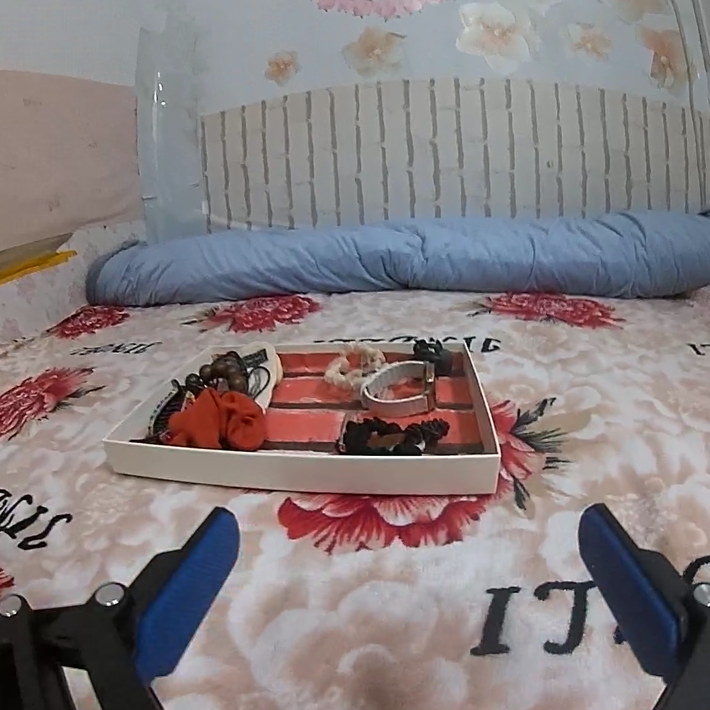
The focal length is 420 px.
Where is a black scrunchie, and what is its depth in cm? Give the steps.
Location: (392, 440)
Edges: (341, 436), (445, 436)
Apparent size = 445 − 341 = 104 px
Physical size ≈ 8.6 cm
Depth = focal length × physical size ÷ apparent size = 420 × 8.6 ÷ 104 = 34.7 cm
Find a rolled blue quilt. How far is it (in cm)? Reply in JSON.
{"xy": [446, 258], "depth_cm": 87.8}
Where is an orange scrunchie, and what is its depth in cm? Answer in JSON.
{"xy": [221, 421], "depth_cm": 31.4}
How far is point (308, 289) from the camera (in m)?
0.924
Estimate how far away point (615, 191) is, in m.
1.137
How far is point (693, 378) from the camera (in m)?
0.439
